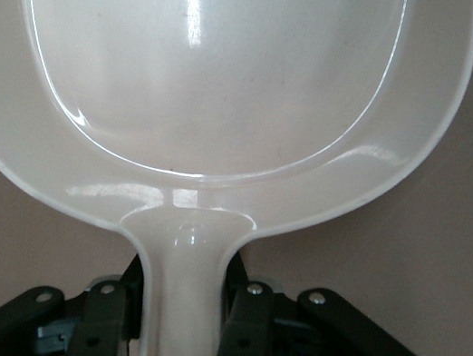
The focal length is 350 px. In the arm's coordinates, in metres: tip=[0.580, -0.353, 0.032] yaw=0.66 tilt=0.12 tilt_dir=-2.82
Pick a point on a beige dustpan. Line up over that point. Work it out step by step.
Beige dustpan: pixel (217, 74)
Going straight down, the gripper lands at: (189, 275)
Error right in the picture: about 0.012 m
Error up in the picture: about 0.096 m
Picture right, in the arm's axes = (cos(yaw), sin(yaw)) = (cos(0.66), sin(0.66)) = (0.790, 0.613)
Picture up, in the arm's axes = (-sin(yaw), cos(yaw)) = (-0.613, 0.790)
Move = error right * picture right + error up * picture up = 0.012 * (0.790, 0.613) + 0.096 * (-0.613, 0.790) = (-0.049, 0.083) m
Goal = tip + move = (0.580, -0.353) + (-0.049, 0.083) = (0.531, -0.270) m
Length of the move = sqrt((-0.049)^2 + 0.083^2) = 0.096 m
Lined up before the move (within 0.02 m)? 0.096 >= 0.02, so no
